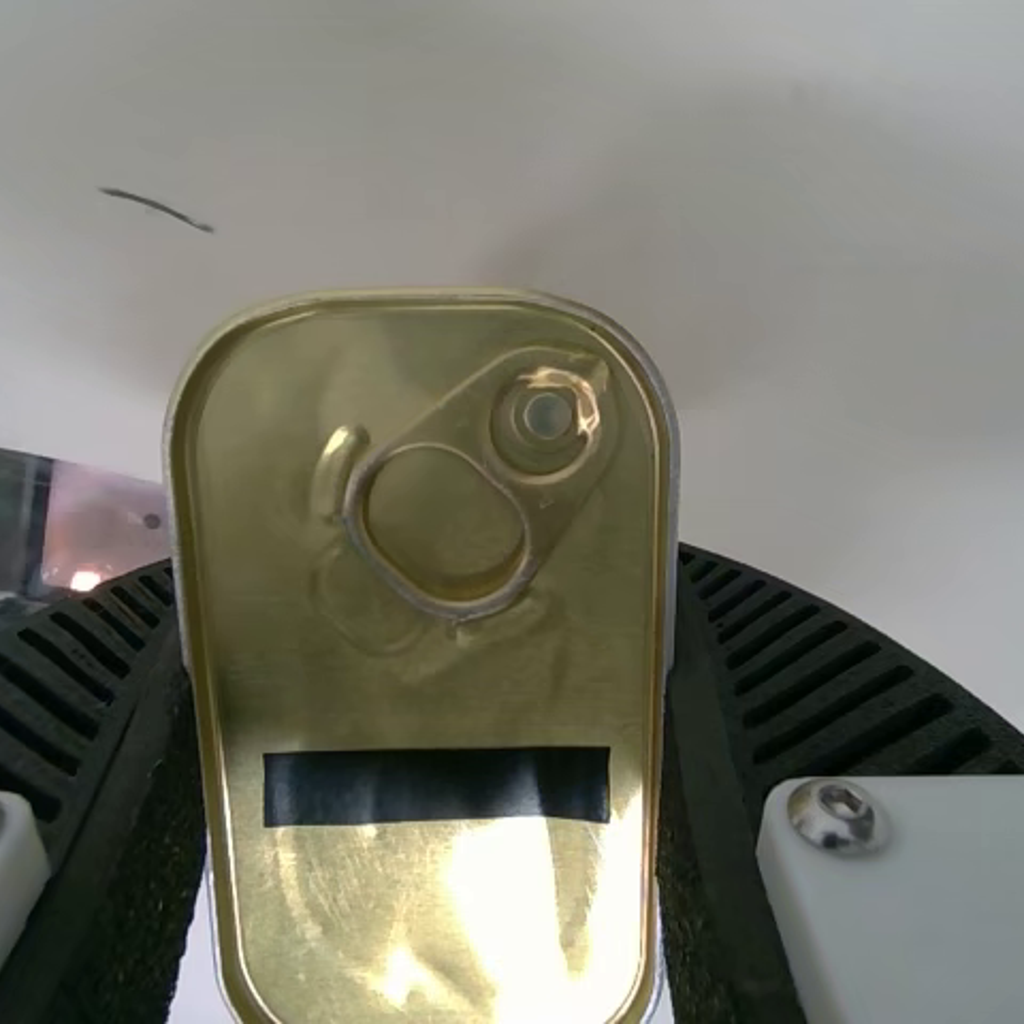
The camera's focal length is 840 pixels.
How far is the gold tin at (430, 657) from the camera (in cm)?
9.1
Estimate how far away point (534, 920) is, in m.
0.095
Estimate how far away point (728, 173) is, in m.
0.169
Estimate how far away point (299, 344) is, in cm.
8.5
